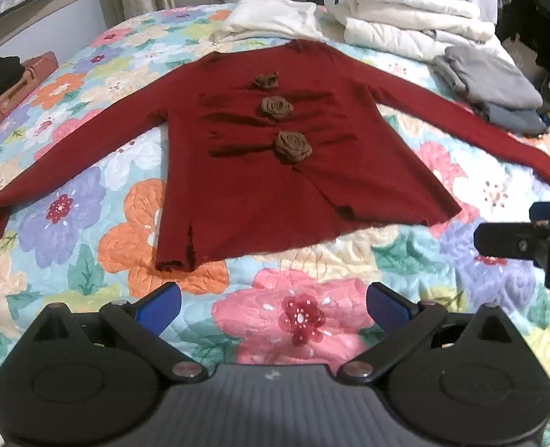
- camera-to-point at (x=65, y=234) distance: 30.2 centimeters
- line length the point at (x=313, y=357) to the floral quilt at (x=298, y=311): 4.3 centimeters
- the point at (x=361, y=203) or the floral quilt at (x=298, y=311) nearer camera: the floral quilt at (x=298, y=311)
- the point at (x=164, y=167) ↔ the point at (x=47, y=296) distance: 22.6 centimeters
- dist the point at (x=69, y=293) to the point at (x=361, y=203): 34.8 centimeters
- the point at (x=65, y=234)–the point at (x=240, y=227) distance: 23.2 centimeters
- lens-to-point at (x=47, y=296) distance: 25.6 centimeters
